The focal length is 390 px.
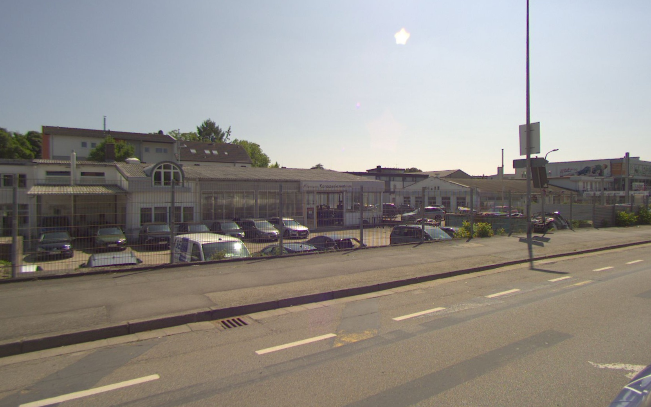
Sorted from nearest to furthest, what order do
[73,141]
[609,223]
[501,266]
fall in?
1. [501,266]
2. [609,223]
3. [73,141]

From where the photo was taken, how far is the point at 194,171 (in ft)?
116

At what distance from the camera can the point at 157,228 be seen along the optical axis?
764cm

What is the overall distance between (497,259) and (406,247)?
2312 millimetres

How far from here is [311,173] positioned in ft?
142

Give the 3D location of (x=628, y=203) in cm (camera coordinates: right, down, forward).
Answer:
(1905, 0, 2450)

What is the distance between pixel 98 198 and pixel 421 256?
33.1 meters

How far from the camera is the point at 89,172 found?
33605 millimetres

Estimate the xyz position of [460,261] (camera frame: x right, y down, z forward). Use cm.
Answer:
(320, 131, 924)

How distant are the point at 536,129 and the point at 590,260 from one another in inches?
263

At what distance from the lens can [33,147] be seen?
220 feet

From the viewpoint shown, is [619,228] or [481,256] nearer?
[481,256]

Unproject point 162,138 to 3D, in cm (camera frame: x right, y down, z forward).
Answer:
(-2776, -1055, 6585)

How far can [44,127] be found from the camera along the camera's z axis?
59926mm

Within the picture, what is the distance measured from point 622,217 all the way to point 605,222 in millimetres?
1814

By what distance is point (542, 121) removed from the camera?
15.0 meters

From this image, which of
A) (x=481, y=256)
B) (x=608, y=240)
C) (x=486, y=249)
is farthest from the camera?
(x=608, y=240)

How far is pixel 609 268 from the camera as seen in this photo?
8778 mm

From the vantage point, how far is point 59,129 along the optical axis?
59722 millimetres

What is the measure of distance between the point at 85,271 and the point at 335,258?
5.06 meters

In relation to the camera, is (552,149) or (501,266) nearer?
(501,266)

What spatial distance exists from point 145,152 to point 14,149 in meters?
19.3

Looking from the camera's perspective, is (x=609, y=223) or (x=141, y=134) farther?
(x=141, y=134)
